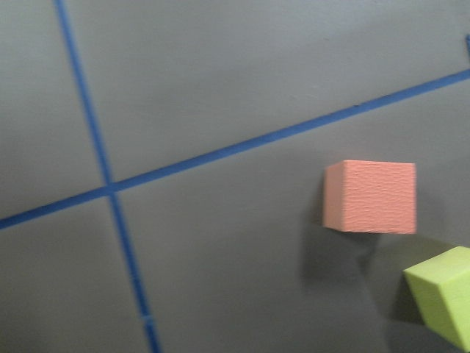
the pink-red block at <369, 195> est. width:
0.081 m
